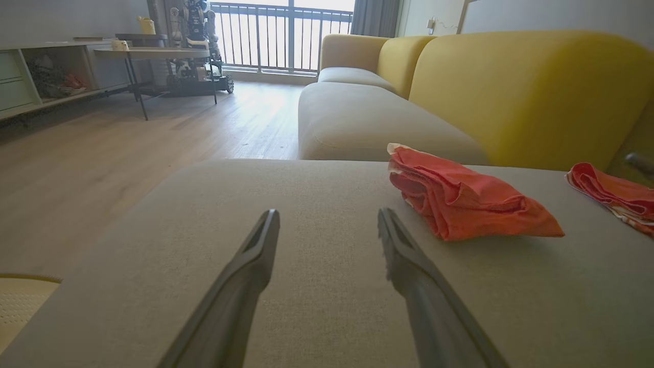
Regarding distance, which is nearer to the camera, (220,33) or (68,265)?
(68,265)

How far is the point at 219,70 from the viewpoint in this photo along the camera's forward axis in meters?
2.742

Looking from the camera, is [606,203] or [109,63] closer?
[606,203]

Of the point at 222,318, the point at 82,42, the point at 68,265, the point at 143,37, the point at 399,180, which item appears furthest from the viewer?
the point at 143,37

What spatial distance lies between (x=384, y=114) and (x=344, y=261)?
0.806 meters

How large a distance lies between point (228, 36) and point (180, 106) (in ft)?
6.752

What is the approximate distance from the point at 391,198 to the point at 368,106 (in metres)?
0.767

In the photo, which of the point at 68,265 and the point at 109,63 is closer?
the point at 68,265

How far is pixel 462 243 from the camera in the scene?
29.5 centimetres

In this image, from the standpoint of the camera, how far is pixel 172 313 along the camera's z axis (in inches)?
8.29

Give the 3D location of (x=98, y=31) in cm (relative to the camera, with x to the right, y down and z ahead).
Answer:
(-214.5, -153.0, 220.1)

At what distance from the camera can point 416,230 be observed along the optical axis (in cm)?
30.9

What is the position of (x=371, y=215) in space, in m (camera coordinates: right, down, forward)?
(0.059, 0.027, 0.332)

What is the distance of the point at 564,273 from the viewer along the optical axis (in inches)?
10.50

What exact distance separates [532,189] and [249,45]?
4215 millimetres

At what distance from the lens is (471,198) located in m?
0.266

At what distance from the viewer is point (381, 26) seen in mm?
3317

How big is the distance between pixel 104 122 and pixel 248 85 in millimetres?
1917

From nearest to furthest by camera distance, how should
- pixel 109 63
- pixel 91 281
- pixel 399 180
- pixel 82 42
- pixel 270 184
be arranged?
pixel 91 281, pixel 399 180, pixel 270 184, pixel 82 42, pixel 109 63

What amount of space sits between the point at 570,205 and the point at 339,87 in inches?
48.67

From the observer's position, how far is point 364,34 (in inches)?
132.87

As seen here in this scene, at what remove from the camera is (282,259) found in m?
0.264

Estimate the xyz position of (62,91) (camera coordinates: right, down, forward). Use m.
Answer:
(-1.901, -0.743, 1.684)
